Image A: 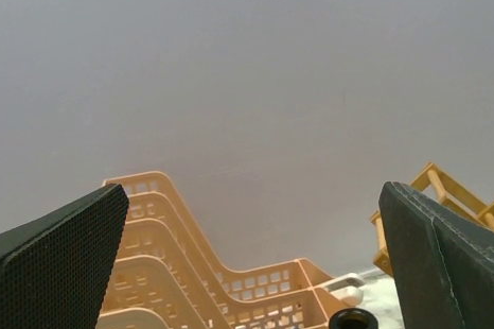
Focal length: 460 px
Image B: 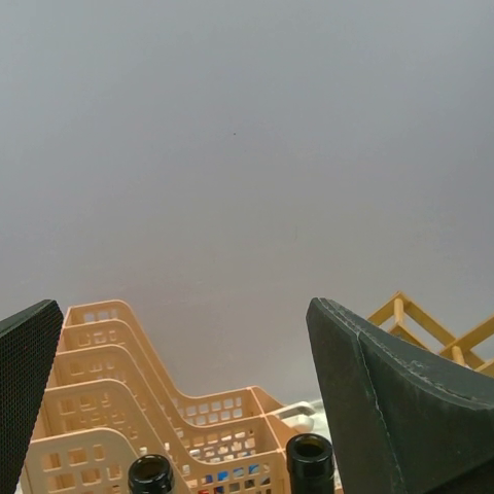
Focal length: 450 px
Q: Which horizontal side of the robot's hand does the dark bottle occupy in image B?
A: left
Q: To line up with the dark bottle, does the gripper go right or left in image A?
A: right
